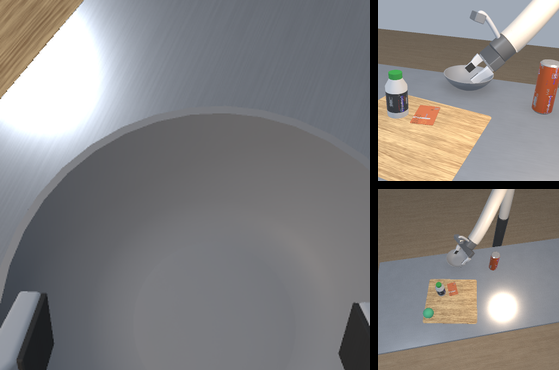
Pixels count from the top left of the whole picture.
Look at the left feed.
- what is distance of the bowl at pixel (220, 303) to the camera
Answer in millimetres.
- 188 mm from the camera.
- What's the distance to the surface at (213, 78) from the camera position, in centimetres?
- Looks like 22.6 cm.
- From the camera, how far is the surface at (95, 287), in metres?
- Somewhere near 0.183 m.
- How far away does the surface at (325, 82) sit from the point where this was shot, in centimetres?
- The camera is 22.5 cm from the surface at (325, 82).
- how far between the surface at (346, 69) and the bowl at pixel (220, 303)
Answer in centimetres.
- Just about 12.7 cm.
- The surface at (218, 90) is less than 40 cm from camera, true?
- Yep
